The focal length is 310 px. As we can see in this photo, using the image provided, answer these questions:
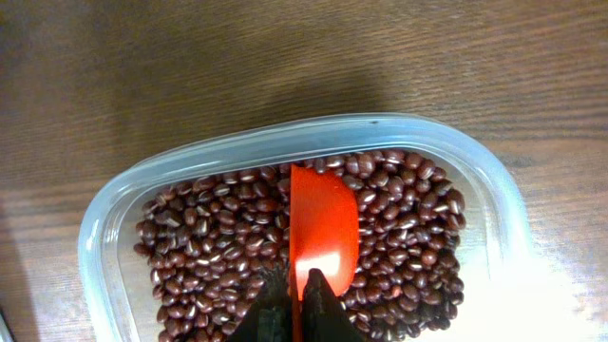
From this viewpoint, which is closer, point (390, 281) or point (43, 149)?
point (390, 281)

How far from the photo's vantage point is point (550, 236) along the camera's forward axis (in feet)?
0.535

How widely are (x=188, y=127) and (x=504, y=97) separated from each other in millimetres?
174

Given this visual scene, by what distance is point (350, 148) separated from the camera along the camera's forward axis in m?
0.107

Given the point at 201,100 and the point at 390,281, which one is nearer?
the point at 390,281

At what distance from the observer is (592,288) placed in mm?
164

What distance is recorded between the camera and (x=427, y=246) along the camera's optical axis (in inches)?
5.09

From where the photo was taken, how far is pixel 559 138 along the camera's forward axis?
156mm

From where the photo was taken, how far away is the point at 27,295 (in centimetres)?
21.7

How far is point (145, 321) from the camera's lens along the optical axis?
0.443 ft

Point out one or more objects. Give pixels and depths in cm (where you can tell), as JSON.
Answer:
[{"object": "orange-red plastic scoop", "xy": [324, 228], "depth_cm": 11.5}, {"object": "dark reddish-brown beans", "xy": [210, 248], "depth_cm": 13.1}, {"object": "clear plastic tub", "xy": [284, 142]}]

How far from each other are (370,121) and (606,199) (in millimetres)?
151

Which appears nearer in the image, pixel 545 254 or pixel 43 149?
pixel 545 254

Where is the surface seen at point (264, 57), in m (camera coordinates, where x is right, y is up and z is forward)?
(-0.020, 0.063, 0.171)

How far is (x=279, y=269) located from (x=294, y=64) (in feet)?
0.353

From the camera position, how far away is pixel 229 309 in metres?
0.136

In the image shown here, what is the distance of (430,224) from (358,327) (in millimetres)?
58

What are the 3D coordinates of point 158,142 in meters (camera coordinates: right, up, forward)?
(-0.087, 0.017, 0.187)
